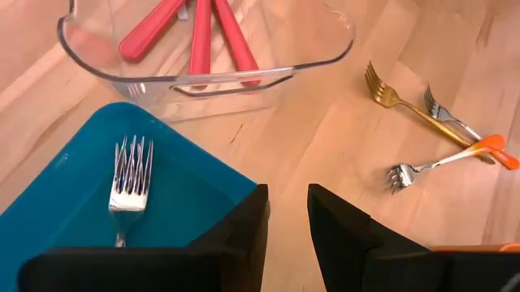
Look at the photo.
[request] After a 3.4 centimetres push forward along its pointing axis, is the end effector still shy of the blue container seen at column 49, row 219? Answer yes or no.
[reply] Yes.
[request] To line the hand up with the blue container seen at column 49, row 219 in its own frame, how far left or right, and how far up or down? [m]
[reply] 0.153 metres left and 0.049 metres down.
